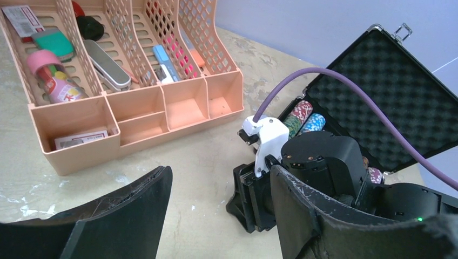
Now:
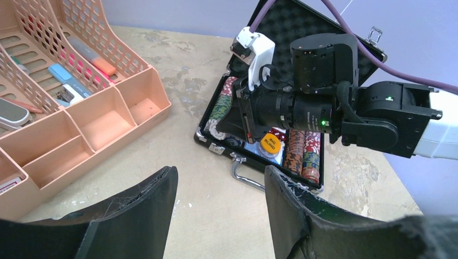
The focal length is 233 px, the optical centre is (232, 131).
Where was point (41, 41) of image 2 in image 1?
[155, 24]
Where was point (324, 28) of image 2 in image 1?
[421, 81]
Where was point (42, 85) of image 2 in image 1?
[143, 60]
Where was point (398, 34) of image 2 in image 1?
out of view
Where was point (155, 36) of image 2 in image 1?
[244, 43]
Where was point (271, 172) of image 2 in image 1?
on the gripper
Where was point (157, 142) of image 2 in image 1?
[220, 140]
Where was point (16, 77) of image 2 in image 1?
[130, 48]
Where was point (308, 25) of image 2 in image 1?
[403, 73]
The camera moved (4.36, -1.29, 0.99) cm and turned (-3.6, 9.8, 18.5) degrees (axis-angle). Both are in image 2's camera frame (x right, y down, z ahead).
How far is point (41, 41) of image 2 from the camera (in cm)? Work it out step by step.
Same point in image 1: (155, 24)
Lens distortion: small
With the camera's turn undone = (155, 24) rotated by (3.6, -9.8, -18.5) degrees = (68, 36)
Shift in x = 68 - 41 = 27 px
Pixels from centre = 68 - 232 = -164 px
Depth = (focal length * move right - pixels from centre * move ahead) / shift = (233 * 4.36 - (-164) * 0.99) / 27 = (1015.88 - (-162.36)) / 27 = 1178.24 / 27 = 43.6 cm
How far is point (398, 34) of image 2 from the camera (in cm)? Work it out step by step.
Same point in image 1: out of view, so can't triangulate
Estimated depth ~ 66.4 cm
